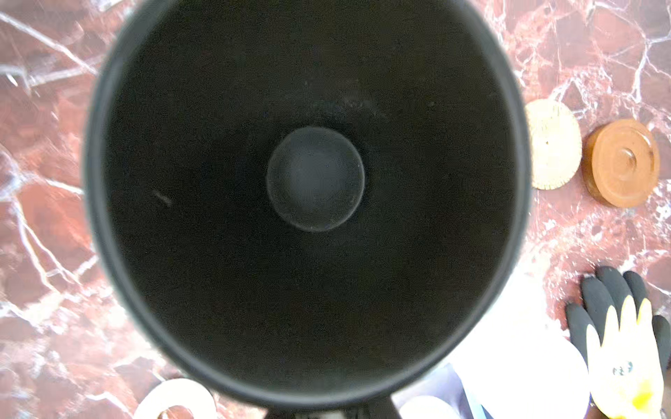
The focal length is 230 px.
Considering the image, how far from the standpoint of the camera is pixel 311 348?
6.7 cm

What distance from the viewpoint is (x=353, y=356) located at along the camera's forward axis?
0.064 meters

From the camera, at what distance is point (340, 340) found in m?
0.070

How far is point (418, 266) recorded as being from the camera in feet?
0.259

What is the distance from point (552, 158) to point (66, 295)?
56.8 centimetres

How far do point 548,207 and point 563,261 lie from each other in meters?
0.070

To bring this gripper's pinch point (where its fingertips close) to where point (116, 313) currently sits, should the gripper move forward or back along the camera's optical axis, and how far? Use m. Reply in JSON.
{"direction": "forward", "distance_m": 0.145}

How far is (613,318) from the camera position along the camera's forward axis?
0.958 feet

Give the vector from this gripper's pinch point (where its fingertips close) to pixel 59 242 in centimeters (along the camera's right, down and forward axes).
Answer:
(-26.9, -2.0, 13.7)

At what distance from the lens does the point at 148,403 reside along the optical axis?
232mm

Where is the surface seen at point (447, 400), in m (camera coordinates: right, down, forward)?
(0.138, 0.218, 0.286)

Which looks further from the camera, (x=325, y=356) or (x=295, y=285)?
(x=295, y=285)

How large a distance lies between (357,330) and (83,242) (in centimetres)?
30.3

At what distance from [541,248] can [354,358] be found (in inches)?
14.12

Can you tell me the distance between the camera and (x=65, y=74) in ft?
0.758

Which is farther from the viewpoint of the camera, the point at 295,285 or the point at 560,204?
the point at 560,204

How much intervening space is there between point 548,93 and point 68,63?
54.5cm

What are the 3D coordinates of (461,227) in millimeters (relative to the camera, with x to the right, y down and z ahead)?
(37, 5, 69)

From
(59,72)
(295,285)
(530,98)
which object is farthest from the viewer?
(530,98)

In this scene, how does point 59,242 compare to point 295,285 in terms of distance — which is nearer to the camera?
point 295,285

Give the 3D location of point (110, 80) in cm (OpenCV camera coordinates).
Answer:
(-4.3, -2.3, 4.5)

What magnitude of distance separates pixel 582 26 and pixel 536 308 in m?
0.353

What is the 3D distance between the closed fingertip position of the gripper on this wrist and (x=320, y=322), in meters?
0.023

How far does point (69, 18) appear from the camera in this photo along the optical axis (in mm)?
231

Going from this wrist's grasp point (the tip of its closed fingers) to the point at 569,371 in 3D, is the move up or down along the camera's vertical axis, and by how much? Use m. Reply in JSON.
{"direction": "down", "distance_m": 0.074}

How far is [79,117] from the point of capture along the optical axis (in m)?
0.233

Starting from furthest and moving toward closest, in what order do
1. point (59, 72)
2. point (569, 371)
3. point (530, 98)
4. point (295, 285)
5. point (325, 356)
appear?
point (530, 98) → point (59, 72) → point (569, 371) → point (295, 285) → point (325, 356)
